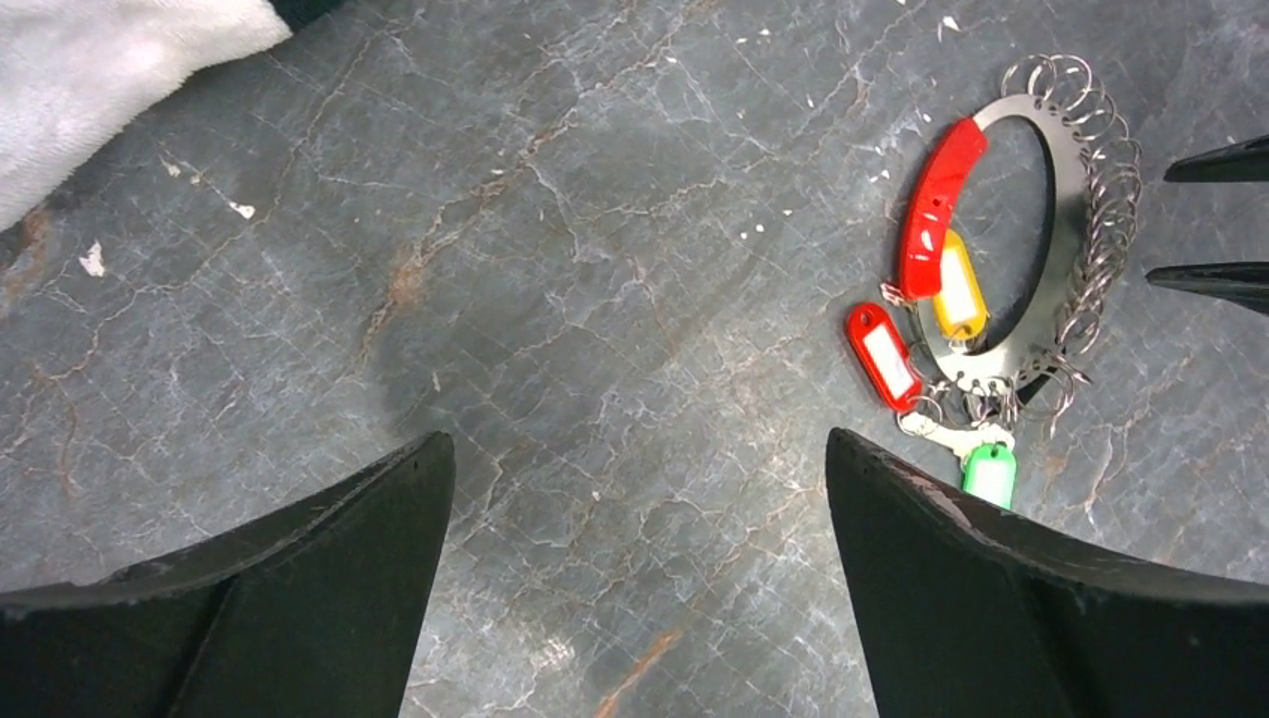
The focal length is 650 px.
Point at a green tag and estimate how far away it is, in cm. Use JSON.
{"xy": [989, 464], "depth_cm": 27.5}
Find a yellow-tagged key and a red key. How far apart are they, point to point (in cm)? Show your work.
Yellow-tagged key: pixel (958, 302), depth ~ 26.7 cm
Red key: pixel (879, 347), depth ~ 26.1 cm
Gap across the image ~ 4.0 cm
Depth gap = 26.7 - 26.1 = 0.6 cm
Distance = sqrt(gap across the image**2 + depth gap**2) = sqrt(4.0**2 + 0.6**2) = 4.0 cm
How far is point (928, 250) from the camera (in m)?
0.261
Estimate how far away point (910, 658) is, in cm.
10.1
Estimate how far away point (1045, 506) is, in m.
0.288
